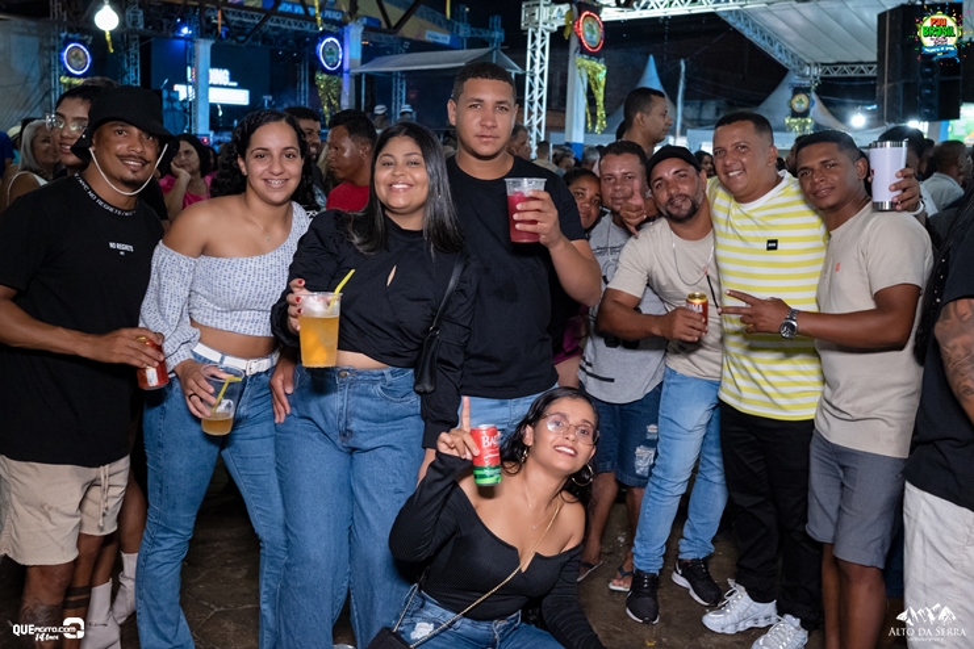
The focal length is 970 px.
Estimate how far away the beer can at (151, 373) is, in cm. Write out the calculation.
Edge pixels: (142, 336), (152, 390)
Physical span: about 12.9 cm
Span in pixels = sqrt((152 - 142)^2 + (390 - 336)^2) = 55 px
Distance = focal length * physical span / span in pixels = 970 * 12.9 / 55 = 227.5 cm
